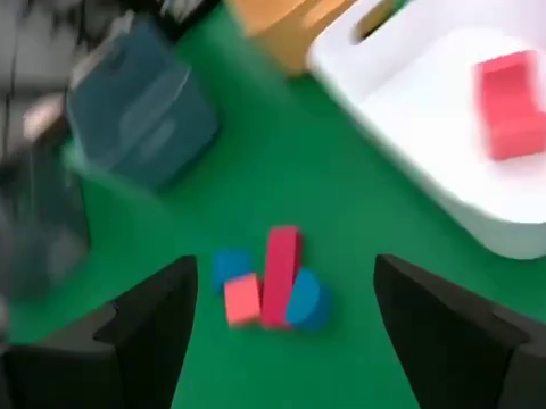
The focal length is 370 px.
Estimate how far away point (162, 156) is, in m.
0.37
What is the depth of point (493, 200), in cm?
23.1
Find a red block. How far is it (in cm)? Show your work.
Pixel: (512, 105)
Endpoints: (501, 55), (525, 155)
Apparent size = √((525 − 501)² + (155 − 55)²) = 103 px
Real size ≈ 6.8 cm
Distance from the camera = focal length × real size / apparent size = 370 × 6.8 / 103 = 24.4 cm
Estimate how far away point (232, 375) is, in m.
0.28
